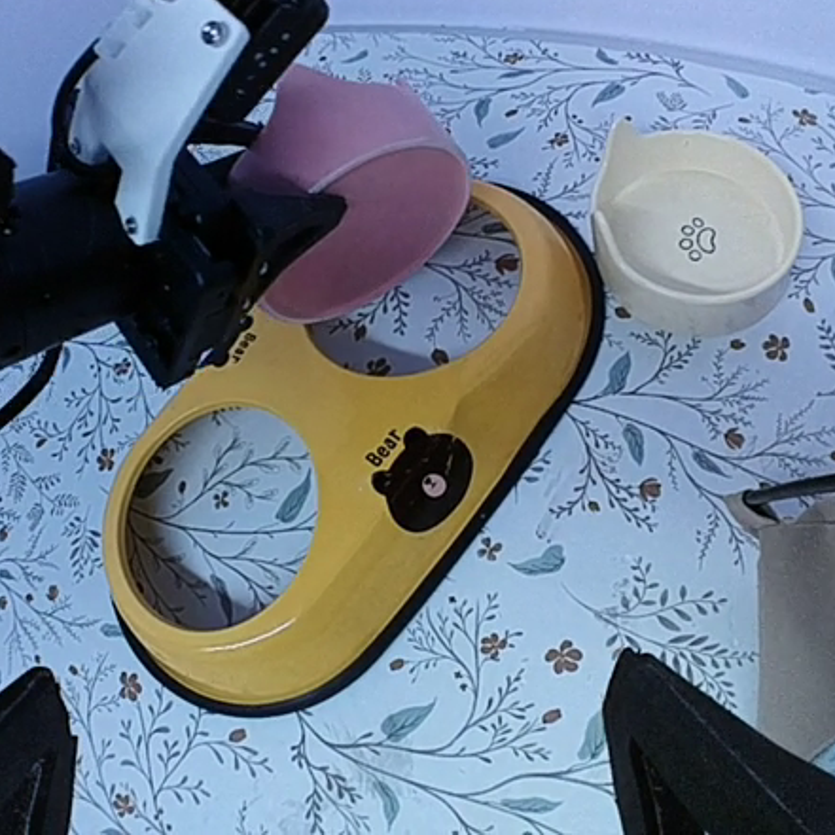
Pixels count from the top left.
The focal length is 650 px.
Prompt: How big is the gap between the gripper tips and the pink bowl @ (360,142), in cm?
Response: 21.8 cm.

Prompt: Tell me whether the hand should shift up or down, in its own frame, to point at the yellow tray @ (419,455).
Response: Down.

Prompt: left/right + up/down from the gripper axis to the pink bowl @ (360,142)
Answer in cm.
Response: 1.1 cm to the right, 6.6 cm up.

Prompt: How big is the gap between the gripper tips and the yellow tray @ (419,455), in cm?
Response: 21.8 cm.

